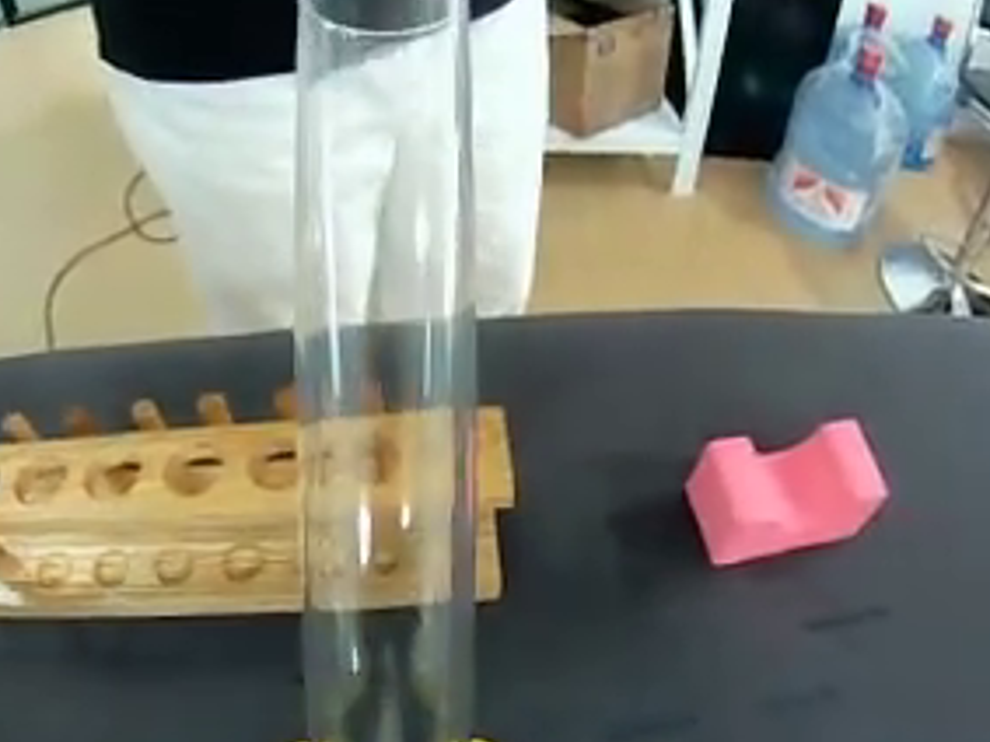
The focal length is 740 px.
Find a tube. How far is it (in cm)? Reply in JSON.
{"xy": [383, 124], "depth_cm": 9.2}
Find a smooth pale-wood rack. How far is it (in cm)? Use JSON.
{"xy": [152, 523], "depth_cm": 23.4}
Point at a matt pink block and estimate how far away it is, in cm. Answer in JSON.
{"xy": [802, 498], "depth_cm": 29.5}
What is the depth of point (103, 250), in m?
1.617
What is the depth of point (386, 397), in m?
0.094
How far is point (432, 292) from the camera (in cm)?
9.4
